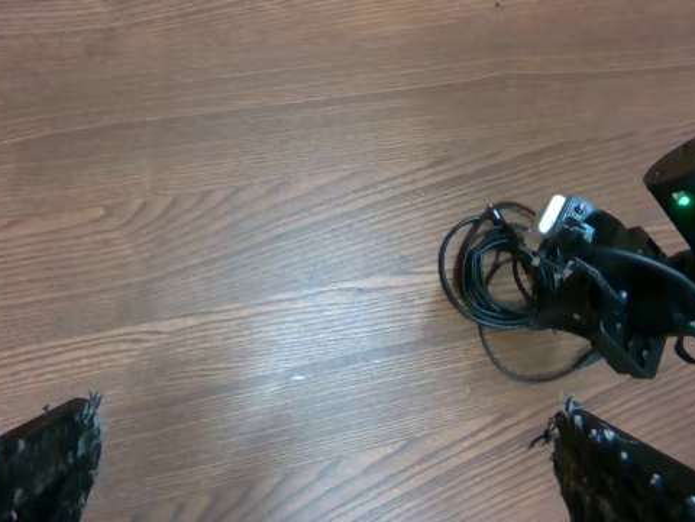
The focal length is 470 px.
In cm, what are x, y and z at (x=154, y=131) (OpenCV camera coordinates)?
(-20.3, -13.6, 48.6)

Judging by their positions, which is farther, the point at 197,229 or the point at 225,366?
the point at 197,229

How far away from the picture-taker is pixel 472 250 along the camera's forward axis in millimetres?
503

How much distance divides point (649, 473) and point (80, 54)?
59.3cm

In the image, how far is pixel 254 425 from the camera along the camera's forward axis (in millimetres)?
432

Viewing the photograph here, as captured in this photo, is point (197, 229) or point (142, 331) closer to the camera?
point (142, 331)

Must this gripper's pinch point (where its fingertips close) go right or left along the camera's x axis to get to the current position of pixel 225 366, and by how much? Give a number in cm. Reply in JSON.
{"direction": "left", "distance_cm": 11.2}

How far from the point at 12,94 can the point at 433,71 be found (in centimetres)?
46.5

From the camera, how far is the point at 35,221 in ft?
1.442

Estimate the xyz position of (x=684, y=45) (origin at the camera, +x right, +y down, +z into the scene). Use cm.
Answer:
(47.5, -30.3, 67.3)

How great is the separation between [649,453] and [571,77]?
652 millimetres

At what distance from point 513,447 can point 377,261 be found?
23.2 centimetres

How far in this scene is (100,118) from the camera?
47.8 cm

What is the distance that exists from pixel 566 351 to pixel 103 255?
1.602 ft

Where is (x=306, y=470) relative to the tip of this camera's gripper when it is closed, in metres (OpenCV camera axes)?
(-0.034, 0.159, 0.336)

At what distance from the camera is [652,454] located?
0.240 feet

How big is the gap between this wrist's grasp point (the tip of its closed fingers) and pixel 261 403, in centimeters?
36.6

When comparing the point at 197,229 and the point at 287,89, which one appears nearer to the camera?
the point at 197,229

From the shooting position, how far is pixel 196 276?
45.6 cm

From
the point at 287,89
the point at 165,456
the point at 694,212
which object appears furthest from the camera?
the point at 287,89

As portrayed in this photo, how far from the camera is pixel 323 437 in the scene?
0.442 metres

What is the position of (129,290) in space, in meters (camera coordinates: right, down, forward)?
(-0.207, 0.028, 0.440)

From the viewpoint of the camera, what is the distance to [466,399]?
47.9 cm

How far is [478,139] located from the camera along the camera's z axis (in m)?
0.562

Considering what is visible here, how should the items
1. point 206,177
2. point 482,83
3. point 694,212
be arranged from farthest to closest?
point 482,83 → point 206,177 → point 694,212

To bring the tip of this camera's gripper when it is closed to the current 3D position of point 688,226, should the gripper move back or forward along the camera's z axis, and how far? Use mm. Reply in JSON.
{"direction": "forward", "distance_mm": 184}

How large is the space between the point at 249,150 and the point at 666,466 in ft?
1.580
